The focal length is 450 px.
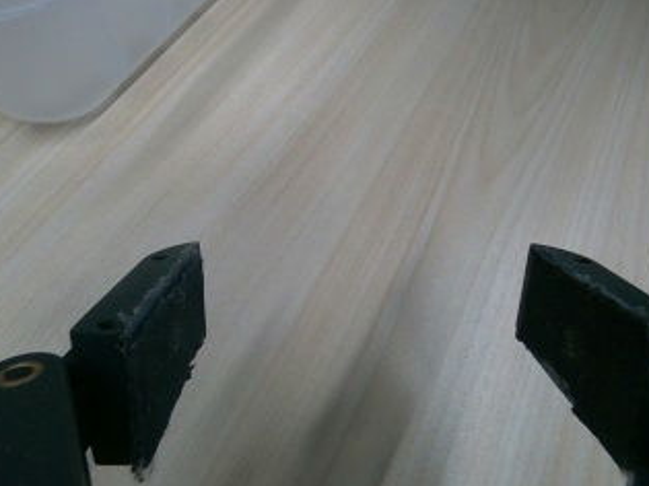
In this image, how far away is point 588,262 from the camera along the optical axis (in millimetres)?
86

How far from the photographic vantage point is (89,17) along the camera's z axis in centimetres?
12.5

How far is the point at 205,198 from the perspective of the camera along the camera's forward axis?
150 mm

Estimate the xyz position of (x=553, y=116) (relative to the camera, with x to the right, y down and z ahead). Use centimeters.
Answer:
(9.7, -5.4, 18.9)

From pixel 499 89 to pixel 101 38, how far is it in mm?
154

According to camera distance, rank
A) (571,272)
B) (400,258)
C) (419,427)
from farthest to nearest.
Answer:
(400,258)
(419,427)
(571,272)

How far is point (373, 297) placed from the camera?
14.3 centimetres

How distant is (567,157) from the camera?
0.591 feet

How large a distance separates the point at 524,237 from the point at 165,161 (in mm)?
129

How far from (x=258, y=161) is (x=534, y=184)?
105 mm

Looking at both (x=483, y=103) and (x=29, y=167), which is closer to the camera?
(x=29, y=167)

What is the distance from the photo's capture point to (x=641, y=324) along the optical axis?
6.7 cm

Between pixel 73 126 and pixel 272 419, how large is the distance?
120 mm

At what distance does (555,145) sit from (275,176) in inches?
4.55

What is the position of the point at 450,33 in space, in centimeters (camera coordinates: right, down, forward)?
(5.7, -9.6, 20.3)

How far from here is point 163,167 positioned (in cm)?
15.3

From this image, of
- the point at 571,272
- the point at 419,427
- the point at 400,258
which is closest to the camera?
the point at 571,272

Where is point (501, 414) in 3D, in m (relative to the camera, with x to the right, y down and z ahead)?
(0.052, 0.051, 0.132)

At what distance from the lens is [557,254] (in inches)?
3.53

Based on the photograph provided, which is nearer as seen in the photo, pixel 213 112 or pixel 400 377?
pixel 400 377

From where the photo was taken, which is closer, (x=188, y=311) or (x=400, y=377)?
(x=188, y=311)

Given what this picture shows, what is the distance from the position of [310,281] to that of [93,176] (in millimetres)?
80

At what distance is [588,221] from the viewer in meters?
0.167
